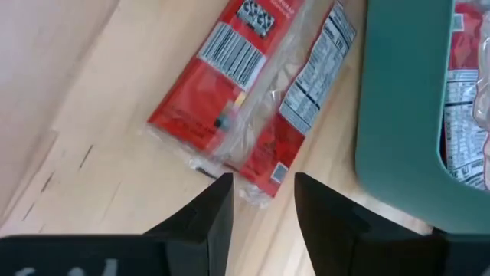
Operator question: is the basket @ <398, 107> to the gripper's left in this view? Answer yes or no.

no

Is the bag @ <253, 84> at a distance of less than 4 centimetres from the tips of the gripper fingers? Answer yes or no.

no

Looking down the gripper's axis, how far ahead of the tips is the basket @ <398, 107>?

7.9 centimetres

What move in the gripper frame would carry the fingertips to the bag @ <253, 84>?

left: 0.5 centimetres, up: 3.2 centimetres, forward: 7.0 centimetres

